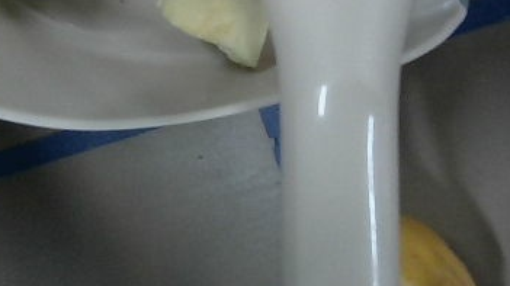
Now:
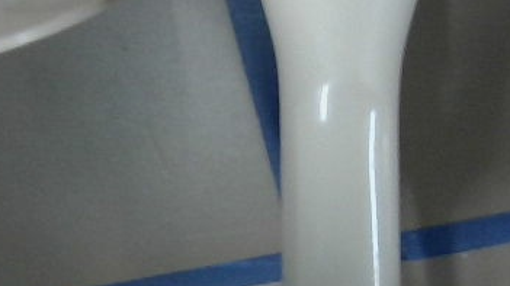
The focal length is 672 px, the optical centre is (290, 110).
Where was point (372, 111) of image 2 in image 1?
moved
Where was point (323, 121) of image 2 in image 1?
moved
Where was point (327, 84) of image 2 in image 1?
moved
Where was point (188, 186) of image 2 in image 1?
out of view
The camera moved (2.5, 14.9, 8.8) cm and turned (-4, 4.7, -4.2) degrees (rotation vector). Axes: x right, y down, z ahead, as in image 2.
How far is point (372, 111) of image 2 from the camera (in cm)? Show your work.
Same point in image 1: it moved, so can't triangulate
Depth by eye ≈ 12.6 cm
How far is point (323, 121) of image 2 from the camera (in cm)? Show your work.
Same point in image 1: it moved, so can't triangulate
Depth by eye ≈ 12.7 cm
